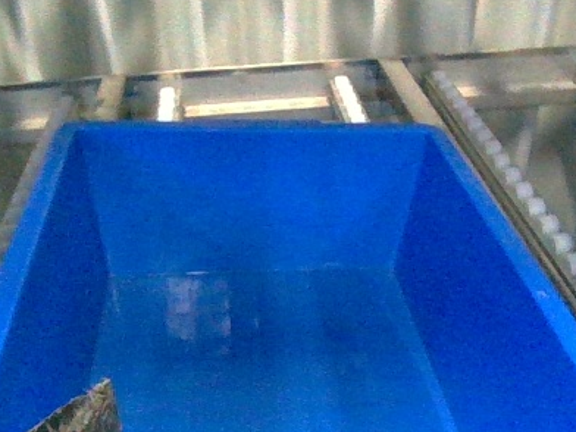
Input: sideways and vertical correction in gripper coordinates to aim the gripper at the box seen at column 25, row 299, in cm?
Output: 18.9 centimetres to the left and 13.3 centimetres down
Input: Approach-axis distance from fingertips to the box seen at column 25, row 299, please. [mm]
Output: 244 millimetres
